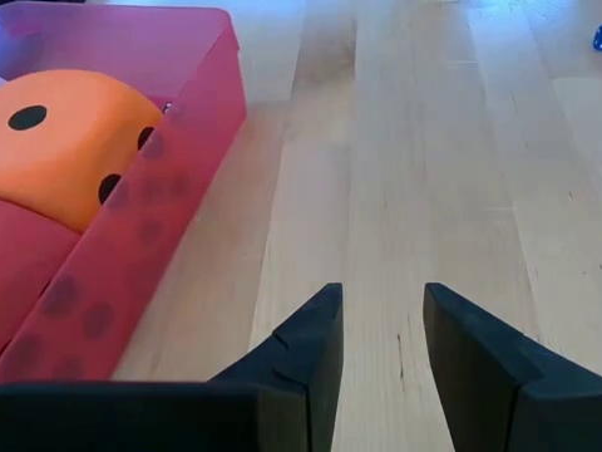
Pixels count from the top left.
**need to line up on the orange die, how much each way
In inches, please.**
left: 5.4 inches, then up: 1.2 inches

**Along the gripper's pointing direction, how far is the fingertip plane from the orange die? In inches, please.**
3.0 inches

